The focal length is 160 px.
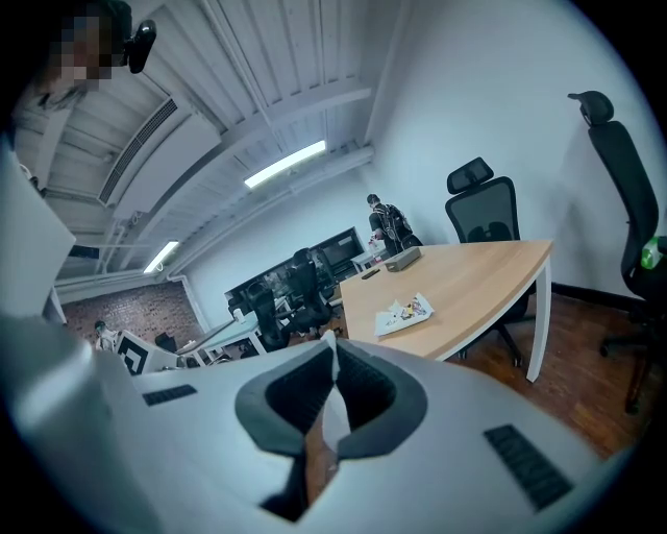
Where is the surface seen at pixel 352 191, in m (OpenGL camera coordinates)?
(0.406, 1.550, -3.123)

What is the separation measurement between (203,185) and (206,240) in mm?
1146

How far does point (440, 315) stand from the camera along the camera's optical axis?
1.237 feet

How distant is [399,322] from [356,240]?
3040 mm

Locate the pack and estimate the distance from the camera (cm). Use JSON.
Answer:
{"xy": [404, 311], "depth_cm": 42.3}

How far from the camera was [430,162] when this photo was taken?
148.4 centimetres

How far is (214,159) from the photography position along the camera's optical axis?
1.378 metres

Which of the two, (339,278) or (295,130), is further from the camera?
(339,278)

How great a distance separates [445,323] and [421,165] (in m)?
2.100

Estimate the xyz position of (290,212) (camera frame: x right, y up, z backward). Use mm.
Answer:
(-906, 1111, -3155)

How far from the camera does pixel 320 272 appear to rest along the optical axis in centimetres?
347.3

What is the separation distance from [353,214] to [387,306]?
285.5cm

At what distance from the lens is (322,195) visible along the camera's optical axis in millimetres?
3128

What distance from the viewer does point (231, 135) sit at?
1.349 m

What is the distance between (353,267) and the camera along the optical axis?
3510mm

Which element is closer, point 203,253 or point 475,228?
point 475,228

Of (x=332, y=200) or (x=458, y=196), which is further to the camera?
(x=332, y=200)

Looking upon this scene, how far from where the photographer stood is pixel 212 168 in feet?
4.871
